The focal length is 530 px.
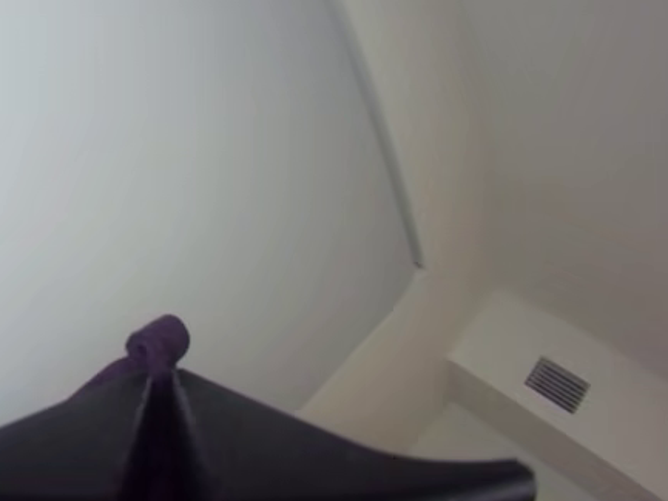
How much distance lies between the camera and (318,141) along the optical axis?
105.4 cm

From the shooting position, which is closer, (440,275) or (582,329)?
(440,275)

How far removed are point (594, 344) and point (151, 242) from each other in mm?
1732

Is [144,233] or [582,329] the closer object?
[144,233]

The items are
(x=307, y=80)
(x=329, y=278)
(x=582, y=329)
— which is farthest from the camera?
(x=582, y=329)

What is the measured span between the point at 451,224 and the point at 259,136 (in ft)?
2.77

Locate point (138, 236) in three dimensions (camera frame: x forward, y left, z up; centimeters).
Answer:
(80.5, 31.0, 2.2)

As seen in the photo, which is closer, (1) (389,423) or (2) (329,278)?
(2) (329,278)

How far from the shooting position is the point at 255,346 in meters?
1.12

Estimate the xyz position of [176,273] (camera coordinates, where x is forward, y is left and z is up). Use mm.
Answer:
(891, 271, -41)

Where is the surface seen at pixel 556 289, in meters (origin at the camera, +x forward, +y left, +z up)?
(1.892, -0.856, -0.140)

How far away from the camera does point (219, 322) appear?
1013mm

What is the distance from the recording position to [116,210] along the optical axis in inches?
29.84

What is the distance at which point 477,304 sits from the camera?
6.746 feet

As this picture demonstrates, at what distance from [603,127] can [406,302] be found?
761 mm

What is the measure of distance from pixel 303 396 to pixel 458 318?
0.82 metres

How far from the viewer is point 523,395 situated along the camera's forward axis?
6.095 feet

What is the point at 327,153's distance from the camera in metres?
1.09

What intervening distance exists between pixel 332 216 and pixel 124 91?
57.1 centimetres

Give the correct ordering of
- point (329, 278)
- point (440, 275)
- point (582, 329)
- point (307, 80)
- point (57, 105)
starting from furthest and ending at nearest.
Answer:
point (582, 329) → point (440, 275) → point (329, 278) → point (307, 80) → point (57, 105)

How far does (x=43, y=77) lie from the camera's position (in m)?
0.60

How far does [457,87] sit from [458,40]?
0.13 m

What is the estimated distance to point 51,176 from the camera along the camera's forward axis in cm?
65.9
